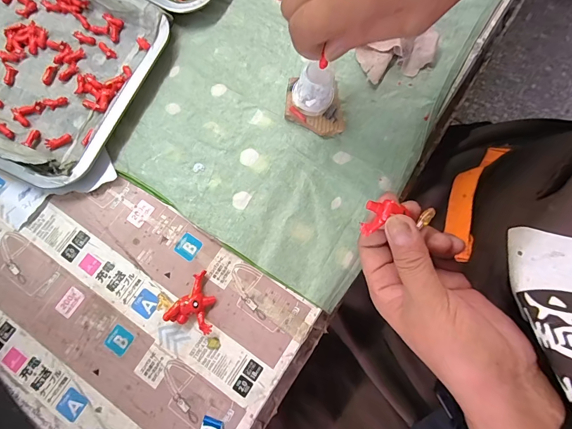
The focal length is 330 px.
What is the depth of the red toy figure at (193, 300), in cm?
27.8
